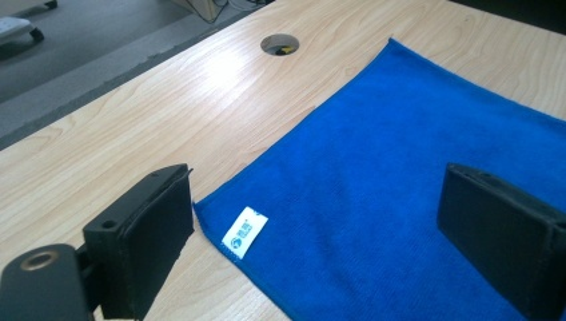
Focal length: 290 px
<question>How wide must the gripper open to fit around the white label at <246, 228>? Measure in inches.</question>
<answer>0.7 inches</answer>
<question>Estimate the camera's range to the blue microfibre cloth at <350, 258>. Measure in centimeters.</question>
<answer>20.3 centimeters</answer>
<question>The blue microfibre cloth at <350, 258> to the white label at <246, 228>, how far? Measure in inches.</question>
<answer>3.1 inches</answer>
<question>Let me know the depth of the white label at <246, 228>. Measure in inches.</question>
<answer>8.6 inches</answer>
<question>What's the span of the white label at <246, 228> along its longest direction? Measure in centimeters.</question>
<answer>3.4 centimeters</answer>
